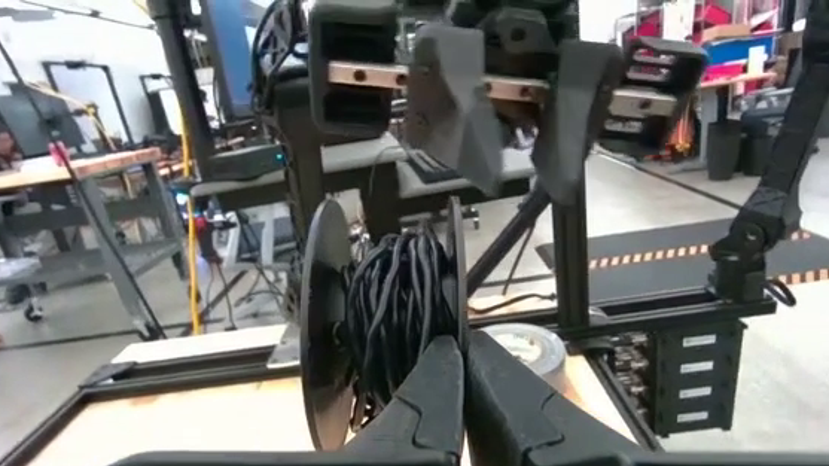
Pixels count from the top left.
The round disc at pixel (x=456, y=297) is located 1.4 centimeters from the end effector's fingertips.
